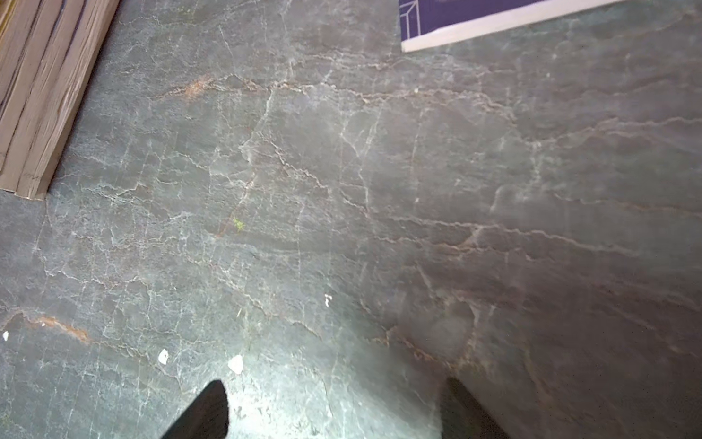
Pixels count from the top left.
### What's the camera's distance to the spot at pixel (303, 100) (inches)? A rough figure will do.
Around 7 inches.

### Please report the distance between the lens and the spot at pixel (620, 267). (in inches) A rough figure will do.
5 inches.

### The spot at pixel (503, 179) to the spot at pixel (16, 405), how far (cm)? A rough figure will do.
Somewhere around 32 centimeters.

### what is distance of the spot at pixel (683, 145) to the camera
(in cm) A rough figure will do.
It's 14 centimeters away.

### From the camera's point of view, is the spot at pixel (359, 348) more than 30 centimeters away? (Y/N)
N

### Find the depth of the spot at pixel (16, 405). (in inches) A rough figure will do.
Close to 8 inches.

